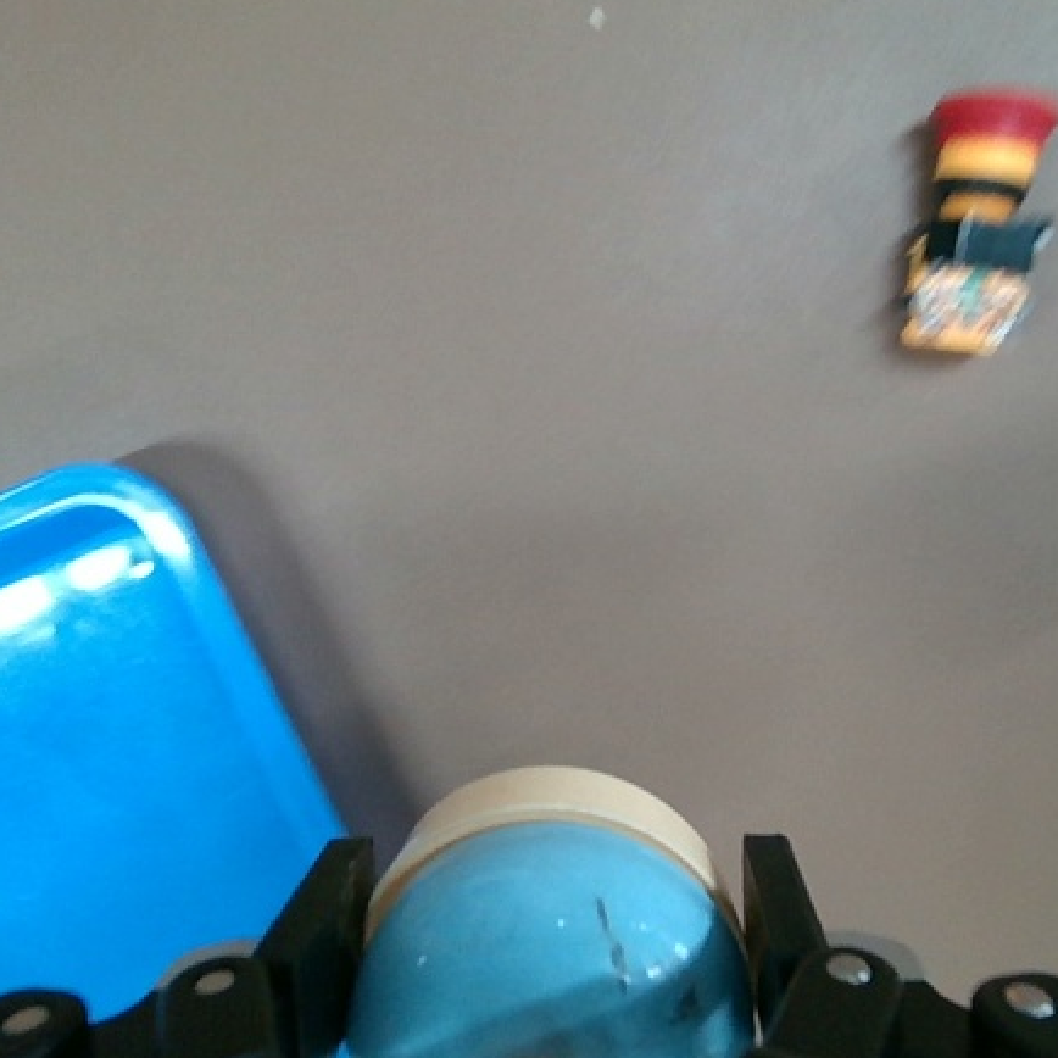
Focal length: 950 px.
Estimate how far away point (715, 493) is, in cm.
33.6
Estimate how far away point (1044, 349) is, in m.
0.326
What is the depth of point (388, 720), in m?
0.351
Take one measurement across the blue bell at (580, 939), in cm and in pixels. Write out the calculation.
Physical span ≈ 5.5 cm
Edge pixels: (366, 939), (742, 939)
Span in pixels = 742 − 366 = 376 px
